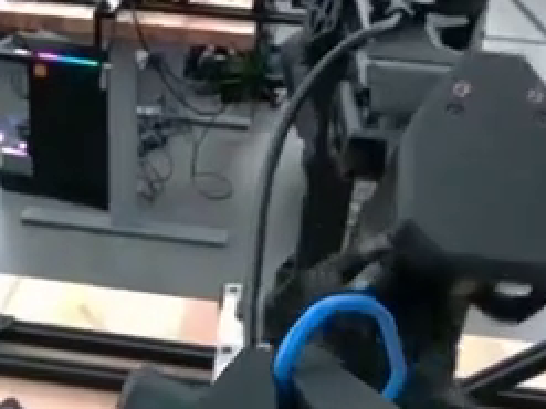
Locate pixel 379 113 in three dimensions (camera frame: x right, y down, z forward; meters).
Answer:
(0.044, -0.038, 0.315)

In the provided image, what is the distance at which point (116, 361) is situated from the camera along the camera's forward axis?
0.766m

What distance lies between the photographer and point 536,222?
0.724ft

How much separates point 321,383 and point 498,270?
143 millimetres

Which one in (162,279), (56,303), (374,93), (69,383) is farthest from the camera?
(162,279)

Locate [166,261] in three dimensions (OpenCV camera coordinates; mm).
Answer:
(-350, 189, 2314)

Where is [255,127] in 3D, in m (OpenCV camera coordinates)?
(-0.090, -0.346, 3.286)

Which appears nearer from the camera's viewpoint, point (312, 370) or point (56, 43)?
point (312, 370)

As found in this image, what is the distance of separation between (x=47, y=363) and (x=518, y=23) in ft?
15.745

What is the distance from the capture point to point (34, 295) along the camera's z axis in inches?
34.09

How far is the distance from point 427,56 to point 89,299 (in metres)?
0.633

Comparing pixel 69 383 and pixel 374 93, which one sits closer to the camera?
pixel 374 93

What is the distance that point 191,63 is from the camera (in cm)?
335.7

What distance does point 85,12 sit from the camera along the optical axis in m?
2.004

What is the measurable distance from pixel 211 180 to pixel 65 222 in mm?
616

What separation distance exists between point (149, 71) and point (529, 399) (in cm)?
208.2

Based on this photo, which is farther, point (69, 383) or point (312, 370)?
point (69, 383)

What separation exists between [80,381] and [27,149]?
1.947 m

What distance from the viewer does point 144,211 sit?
8.402 feet

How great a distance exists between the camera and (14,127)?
250.1 cm

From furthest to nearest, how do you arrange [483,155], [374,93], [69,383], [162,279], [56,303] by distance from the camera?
1. [162,279]
2. [56,303]
3. [69,383]
4. [374,93]
5. [483,155]

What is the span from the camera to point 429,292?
0.899 ft

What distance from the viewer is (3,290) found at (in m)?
0.867
